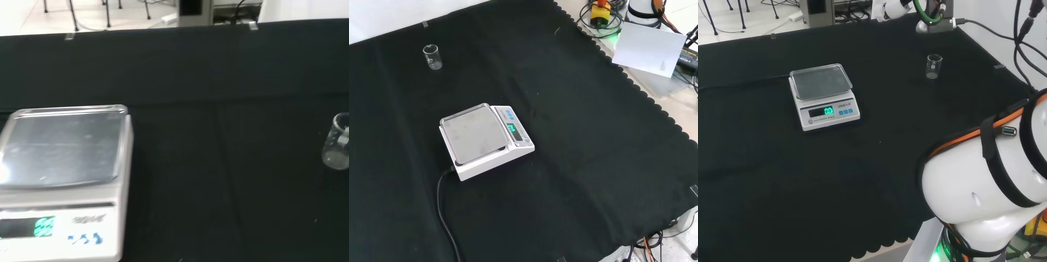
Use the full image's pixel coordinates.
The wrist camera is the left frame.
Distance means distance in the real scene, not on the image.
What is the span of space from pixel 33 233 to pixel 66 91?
1.204ft

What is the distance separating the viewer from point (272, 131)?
2.025ft

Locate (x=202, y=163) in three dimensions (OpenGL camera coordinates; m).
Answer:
(0.045, -0.055, -0.558)

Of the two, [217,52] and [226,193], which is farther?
[217,52]

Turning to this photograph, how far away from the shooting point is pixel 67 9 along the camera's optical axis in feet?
9.38

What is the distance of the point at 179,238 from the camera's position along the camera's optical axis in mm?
458

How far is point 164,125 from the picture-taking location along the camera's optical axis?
2.076 feet

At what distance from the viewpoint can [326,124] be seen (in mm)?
628

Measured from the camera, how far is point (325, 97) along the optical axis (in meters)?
0.69

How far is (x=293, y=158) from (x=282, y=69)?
0.28m

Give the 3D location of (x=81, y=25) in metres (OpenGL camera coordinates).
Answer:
(-0.732, 0.821, -2.605)

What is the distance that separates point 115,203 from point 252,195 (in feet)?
0.69

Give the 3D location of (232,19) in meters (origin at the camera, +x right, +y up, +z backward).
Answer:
(0.425, 0.835, -2.492)

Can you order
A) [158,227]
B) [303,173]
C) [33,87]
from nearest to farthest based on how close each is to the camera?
[158,227], [303,173], [33,87]

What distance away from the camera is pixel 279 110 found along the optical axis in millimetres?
660

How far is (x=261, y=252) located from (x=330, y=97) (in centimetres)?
39.2

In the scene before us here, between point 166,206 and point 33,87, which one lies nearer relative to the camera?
point 166,206

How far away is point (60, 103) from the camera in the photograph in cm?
68.7

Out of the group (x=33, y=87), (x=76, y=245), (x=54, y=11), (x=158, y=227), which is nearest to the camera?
(x=76, y=245)

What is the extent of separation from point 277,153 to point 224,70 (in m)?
0.27

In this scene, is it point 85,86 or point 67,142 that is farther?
point 85,86

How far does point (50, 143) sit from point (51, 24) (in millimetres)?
2458

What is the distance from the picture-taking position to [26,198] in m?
0.44
